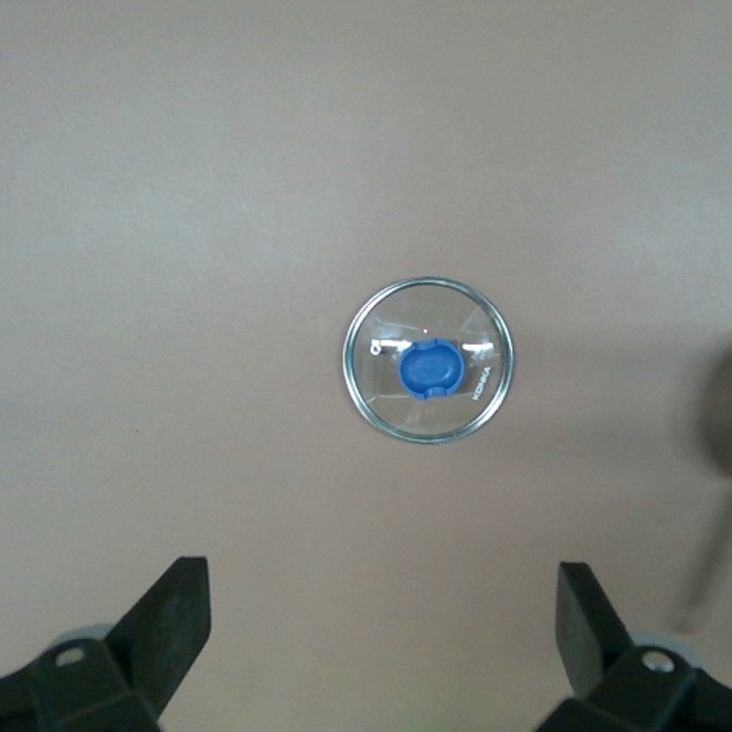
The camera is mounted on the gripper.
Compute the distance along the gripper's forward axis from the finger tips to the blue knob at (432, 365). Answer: roughly 404mm
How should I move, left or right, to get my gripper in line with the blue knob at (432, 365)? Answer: right
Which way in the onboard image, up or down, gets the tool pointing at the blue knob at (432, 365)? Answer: up
